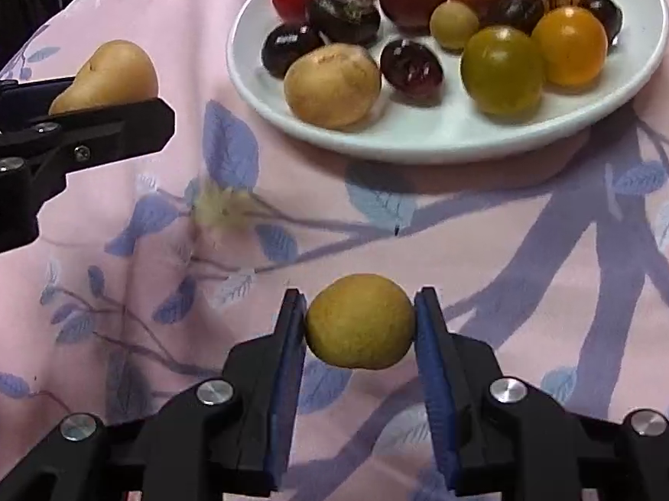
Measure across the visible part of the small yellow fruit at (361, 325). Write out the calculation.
True span ~ 2.5 cm
Edges: (361, 273), (361, 370)
Span in pixels = 370 - 273 = 97 px
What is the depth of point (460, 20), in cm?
23.5
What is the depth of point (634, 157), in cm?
18.3
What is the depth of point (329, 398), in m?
0.153
